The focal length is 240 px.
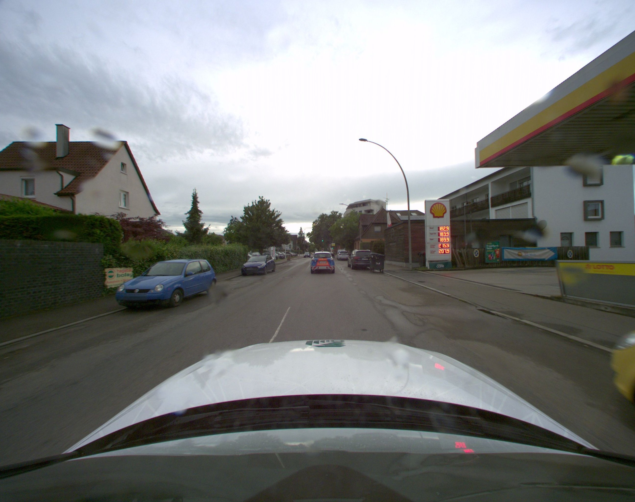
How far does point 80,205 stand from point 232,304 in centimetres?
1637

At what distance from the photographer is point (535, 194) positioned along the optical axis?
65.9ft

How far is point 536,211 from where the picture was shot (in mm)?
20071

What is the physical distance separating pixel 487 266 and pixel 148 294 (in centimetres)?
2041

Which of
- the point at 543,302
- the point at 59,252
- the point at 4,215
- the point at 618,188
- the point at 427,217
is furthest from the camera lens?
the point at 618,188

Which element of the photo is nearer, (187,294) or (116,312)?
(116,312)

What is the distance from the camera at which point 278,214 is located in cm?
3215

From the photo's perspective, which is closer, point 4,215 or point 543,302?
point 543,302

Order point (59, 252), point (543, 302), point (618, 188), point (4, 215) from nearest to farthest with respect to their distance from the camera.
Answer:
1. point (543, 302)
2. point (59, 252)
3. point (4, 215)
4. point (618, 188)

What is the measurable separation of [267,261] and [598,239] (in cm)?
2758

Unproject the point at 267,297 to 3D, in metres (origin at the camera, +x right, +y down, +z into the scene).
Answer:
(-1.93, 1.68, 8.47)

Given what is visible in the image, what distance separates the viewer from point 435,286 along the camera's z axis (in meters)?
10.3

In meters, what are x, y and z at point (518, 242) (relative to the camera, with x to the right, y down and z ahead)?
(16.54, -0.61, 19.95)

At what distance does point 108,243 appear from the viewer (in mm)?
8984

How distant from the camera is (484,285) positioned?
9.93 metres

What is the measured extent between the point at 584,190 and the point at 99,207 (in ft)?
126

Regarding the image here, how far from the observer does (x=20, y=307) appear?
247 inches

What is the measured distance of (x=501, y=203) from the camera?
78.5ft

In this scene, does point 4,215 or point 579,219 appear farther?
point 579,219

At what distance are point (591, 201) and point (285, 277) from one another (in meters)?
25.7

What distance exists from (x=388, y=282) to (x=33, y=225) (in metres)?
14.2

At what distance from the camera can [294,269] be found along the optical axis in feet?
75.1

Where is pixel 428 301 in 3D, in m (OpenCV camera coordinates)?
(3.35, 1.59, 7.47)
